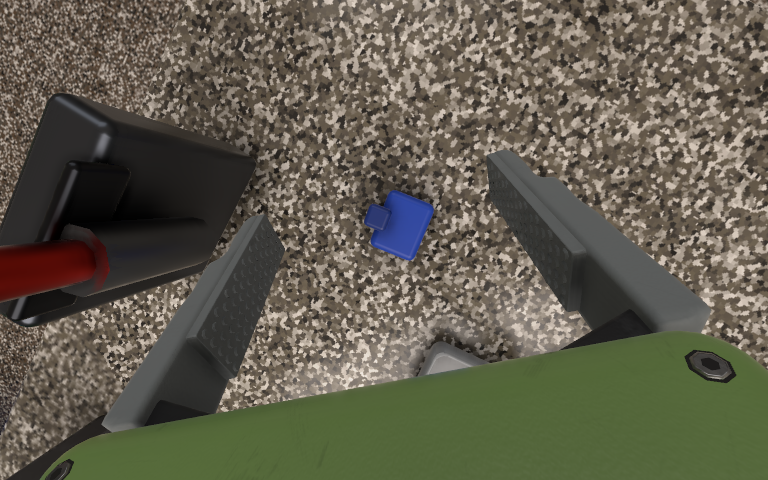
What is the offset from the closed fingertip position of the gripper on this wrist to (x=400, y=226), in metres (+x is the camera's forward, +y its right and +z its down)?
(0.126, 0.017, 0.004)

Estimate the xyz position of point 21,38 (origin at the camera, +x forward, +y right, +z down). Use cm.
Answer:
(115.5, -133.7, -74.3)

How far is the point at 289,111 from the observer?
291 mm

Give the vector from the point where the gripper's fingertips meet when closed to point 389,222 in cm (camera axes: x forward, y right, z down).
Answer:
(12.6, 0.8, 0.1)

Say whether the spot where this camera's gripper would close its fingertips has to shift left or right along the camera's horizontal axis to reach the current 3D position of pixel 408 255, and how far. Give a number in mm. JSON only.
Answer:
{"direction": "right", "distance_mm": 25}

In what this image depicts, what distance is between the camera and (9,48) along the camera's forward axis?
3.822 feet

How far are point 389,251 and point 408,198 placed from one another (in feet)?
0.161

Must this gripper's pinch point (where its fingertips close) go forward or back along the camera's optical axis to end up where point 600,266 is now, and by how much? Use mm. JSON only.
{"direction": "back", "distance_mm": 75}

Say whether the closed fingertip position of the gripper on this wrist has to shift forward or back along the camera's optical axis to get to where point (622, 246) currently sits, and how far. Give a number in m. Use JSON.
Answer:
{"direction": "back", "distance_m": 0.073}

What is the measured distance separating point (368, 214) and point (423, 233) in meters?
0.051

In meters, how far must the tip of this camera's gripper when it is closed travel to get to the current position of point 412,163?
0.153

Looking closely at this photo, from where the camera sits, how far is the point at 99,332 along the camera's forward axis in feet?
1.118

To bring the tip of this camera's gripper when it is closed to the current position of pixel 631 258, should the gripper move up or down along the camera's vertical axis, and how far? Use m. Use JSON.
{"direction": "down", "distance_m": 0.020}

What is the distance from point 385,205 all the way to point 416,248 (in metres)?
0.046

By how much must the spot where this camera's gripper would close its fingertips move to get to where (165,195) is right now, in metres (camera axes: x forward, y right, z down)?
(0.064, -0.143, -0.014)

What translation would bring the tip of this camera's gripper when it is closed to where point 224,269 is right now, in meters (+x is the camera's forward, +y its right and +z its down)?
(-0.033, -0.054, 0.027)

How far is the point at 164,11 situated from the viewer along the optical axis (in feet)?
3.574

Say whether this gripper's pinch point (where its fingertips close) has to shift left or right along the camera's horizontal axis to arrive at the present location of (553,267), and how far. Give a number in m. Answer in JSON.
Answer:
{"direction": "right", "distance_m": 0.051}

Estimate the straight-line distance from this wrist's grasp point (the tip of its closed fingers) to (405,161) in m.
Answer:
0.153

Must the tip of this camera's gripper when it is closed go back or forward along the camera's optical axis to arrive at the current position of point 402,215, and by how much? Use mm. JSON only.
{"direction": "forward", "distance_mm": 124}
